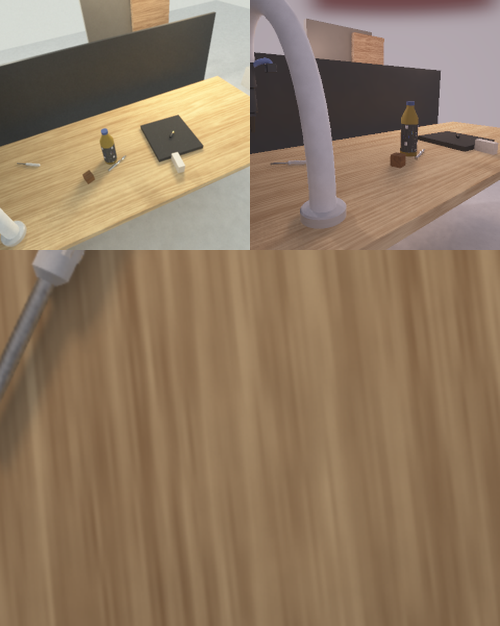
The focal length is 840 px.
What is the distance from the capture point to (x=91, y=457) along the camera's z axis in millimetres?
286

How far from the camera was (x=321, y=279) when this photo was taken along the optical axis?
0.930ft

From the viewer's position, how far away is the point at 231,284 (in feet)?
0.93

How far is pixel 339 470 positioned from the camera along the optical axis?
0.932 feet

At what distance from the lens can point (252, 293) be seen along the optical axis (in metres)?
0.28

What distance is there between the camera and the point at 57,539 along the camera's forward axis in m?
0.29

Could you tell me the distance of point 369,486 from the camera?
0.932ft

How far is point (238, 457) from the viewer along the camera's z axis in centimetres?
28.5

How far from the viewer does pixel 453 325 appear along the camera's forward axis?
11.14 inches
